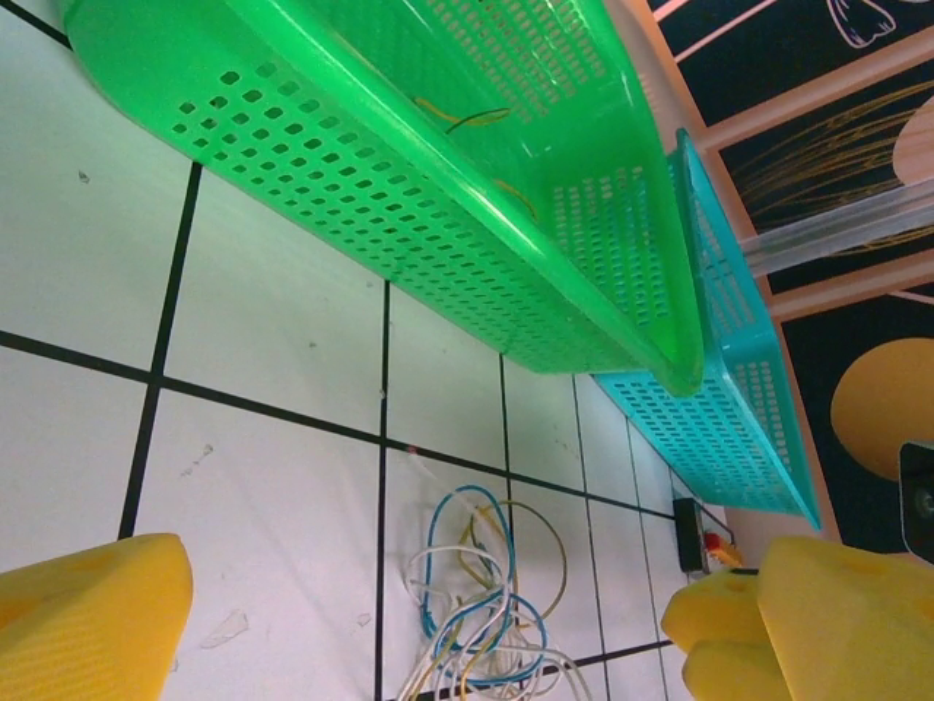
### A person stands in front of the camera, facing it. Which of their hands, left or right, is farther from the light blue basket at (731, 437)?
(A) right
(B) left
(A) right

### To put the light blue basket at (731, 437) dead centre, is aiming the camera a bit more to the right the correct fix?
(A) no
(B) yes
(B) yes

